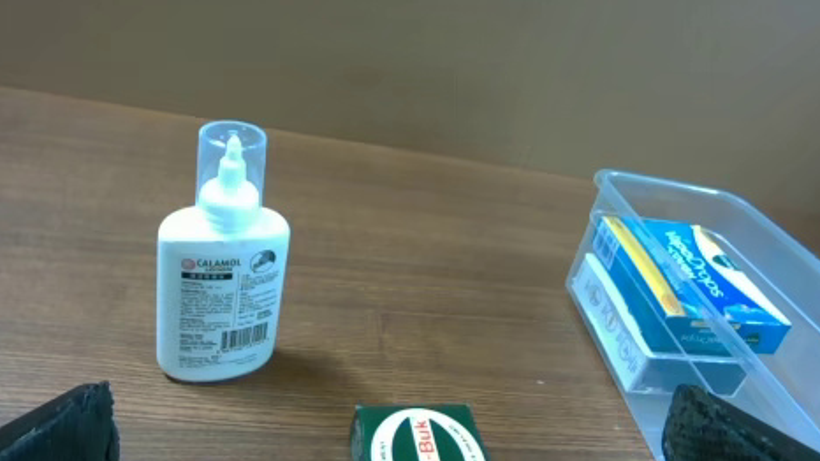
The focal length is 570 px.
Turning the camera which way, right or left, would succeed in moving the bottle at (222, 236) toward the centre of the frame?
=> Left
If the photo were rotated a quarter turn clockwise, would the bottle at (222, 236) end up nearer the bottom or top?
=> Top
